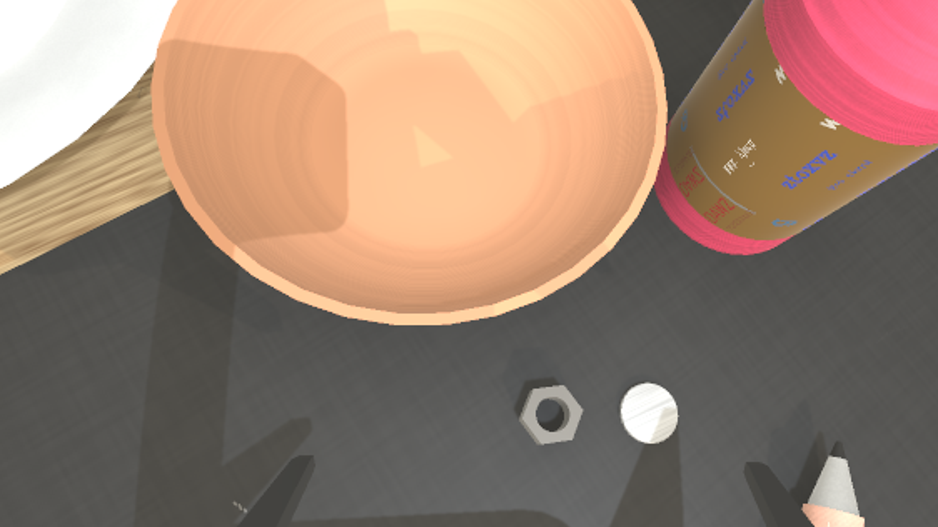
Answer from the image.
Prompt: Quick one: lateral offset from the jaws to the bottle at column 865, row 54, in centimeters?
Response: right by 6.7 cm

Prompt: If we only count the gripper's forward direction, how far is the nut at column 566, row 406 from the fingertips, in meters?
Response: 0.032 m

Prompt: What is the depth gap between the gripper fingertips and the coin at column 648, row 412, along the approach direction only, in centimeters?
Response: 3.7 cm

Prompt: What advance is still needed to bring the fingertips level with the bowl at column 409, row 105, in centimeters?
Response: 9.6 cm

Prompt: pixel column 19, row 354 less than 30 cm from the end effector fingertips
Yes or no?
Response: yes

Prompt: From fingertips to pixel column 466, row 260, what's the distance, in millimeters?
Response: 66 mm

